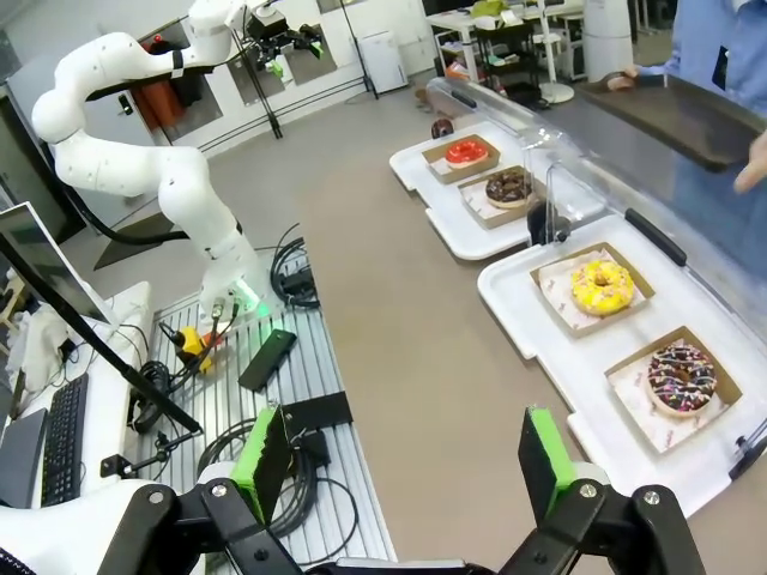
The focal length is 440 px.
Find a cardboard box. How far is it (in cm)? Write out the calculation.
Position in the image: (435, 156)
Endpoints: (430, 169), (494, 147)
Size in the image = √((494 − 430)² + (169 − 147)²) = 68 px
True size ≈ 15.2 cm
Distance from the camera = focal length × true size / size in the image = 440 × 15.2 / 68 = 98.4 cm
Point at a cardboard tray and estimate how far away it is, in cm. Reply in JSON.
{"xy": [640, 282], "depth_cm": 55.4}
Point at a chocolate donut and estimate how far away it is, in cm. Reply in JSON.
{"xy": [683, 376], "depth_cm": 43.2}
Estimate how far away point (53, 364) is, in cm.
96.5
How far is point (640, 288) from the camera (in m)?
0.554
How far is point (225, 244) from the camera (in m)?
0.907
